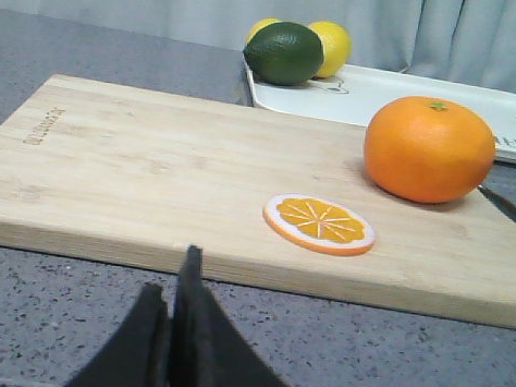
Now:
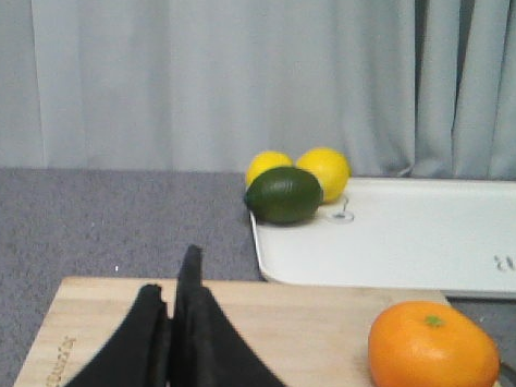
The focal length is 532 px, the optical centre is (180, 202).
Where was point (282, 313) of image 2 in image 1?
[276, 127]
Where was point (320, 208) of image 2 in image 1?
[316, 81]
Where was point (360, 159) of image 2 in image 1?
[358, 52]
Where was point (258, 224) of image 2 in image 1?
[254, 77]
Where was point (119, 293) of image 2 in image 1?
[110, 91]
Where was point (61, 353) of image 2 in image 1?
[49, 116]
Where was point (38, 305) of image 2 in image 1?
[23, 95]
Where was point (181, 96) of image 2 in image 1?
out of view
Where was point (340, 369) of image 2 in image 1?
[331, 166]
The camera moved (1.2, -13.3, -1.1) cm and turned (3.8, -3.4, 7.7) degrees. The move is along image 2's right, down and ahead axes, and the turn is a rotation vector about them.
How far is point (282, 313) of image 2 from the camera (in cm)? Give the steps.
Same point in image 1: (276, 127)
Lens distortion: small
With the camera's turn undone = (276, 127) rotated by (-3.8, 3.4, -7.7) degrees = (299, 148)
Disparity in y = 148 − 313 = -165 px
Pixels from centre = 148 − 202 = -54 px
Depth = (focal length × move down − pixels from centre × move ahead) / disparity = (532 × (-13.3) − (-54) × (-1.1)) / (-165) = (-7075.6 − 59.4) / (-165) = -7135 / (-165) = 43.2 cm
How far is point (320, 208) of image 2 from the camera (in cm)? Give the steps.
Same point in image 1: (316, 81)
Lens distortion: small
With the camera's turn undone = (316, 81) rotated by (-3.8, 3.4, -7.7) degrees = (333, 97)
Disparity in y = 97 − 208 = -111 px
Pixels from centre = 97 − 202 = -105 px
Depth = (focal length × move down − pixels from centre × move ahead) / disparity = (532 × (-13.3) − (-105) × (-1.1)) / (-111) = (-7075.6 − 115.5) / (-111) = -7191.1 / (-111) = 64.8 cm
